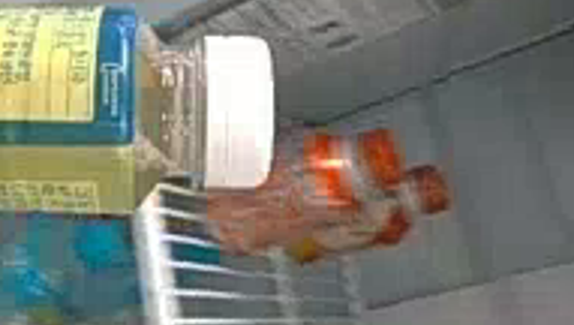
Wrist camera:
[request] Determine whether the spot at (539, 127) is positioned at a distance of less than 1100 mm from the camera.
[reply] Yep
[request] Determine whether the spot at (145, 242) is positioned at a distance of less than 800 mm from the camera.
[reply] Yep
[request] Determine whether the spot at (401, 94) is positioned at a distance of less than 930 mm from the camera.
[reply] Yep
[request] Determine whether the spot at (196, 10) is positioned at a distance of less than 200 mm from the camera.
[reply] Nope
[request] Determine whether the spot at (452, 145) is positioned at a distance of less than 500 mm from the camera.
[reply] Nope
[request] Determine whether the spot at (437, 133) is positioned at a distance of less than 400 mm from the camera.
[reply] Nope
